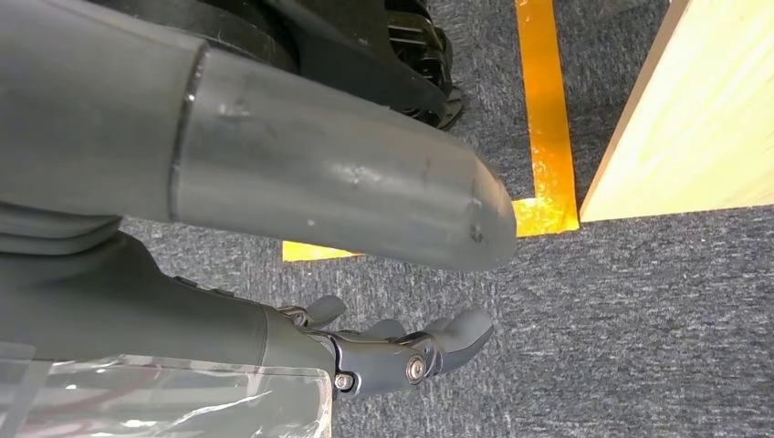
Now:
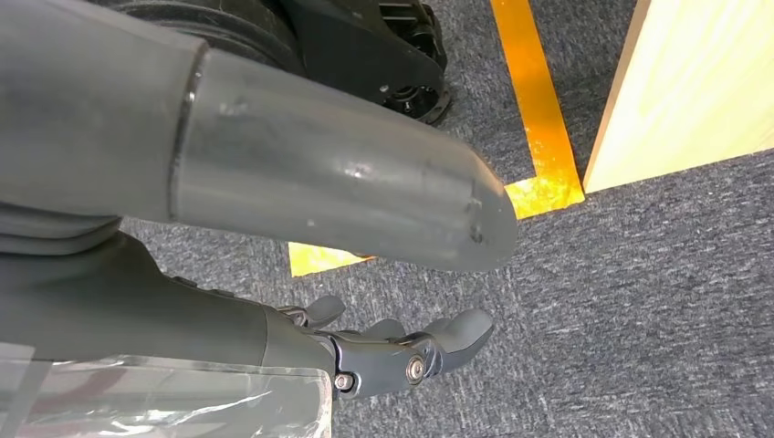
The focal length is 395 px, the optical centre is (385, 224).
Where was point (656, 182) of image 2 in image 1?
[652, 220]
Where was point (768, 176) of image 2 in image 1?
[762, 232]
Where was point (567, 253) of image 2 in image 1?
[553, 278]
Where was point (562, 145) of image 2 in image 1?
[565, 170]
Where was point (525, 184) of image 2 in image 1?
[522, 204]
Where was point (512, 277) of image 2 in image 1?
[496, 294]
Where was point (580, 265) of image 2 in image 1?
[564, 292]
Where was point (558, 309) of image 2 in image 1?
[536, 332]
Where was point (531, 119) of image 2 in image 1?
[539, 139]
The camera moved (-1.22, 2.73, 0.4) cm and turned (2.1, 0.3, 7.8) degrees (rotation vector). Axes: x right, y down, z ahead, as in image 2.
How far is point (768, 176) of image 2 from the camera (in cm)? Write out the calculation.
Match in image 1: (762, 232)
Lens distortion: small
With the camera's turn undone = (762, 232) rotated by (-2.1, -0.3, -7.8) degrees = (756, 196)
Shift in y = 196 − 176 = 20 px
Pixels from centre = 196 − 224 = -28 px
Depth = (focal length × move down − pixels from centre × move ahead) ÷ shift = (395 × 2.73 − (-28) × 0.4) ÷ 20 = (1078.35 − (-11.2)) ÷ 20 = 1089.55 ÷ 20 = 54.5 cm
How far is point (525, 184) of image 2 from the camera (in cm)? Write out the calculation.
Match in image 1: (522, 204)
Lens distortion: small
With the camera's turn undone = (522, 204) rotated by (-2.1, -0.3, -7.8) degrees = (516, 200)
Shift in y = 200 − 184 = 16 px
Pixels from centre = 200 − 224 = -24 px
Depth = (focal length × move down − pixels from centre × move ahead) ÷ shift = (395 × 2.73 − (-24) × 0.4) ÷ 16 = (1078.35 − (-9.6)) ÷ 16 = 1087.95 ÷ 16 = 68.0 cm
